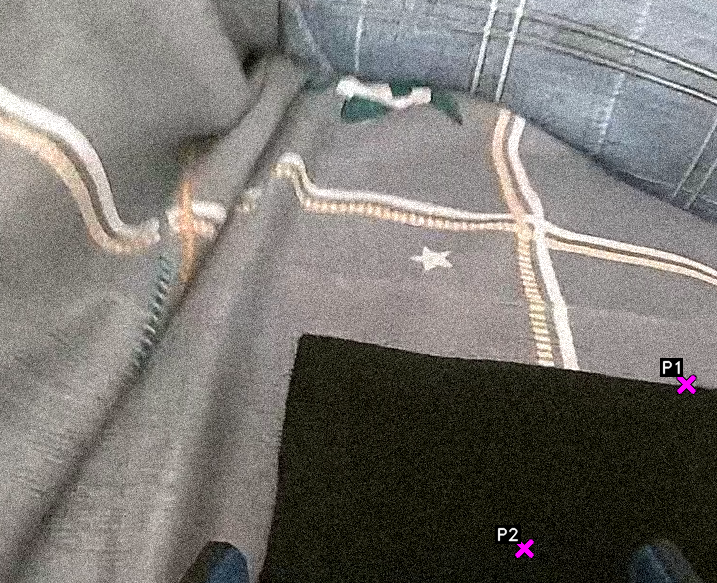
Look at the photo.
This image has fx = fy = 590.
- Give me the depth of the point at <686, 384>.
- About 8.3 inches.
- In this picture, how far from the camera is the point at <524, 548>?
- About 5.7 inches.
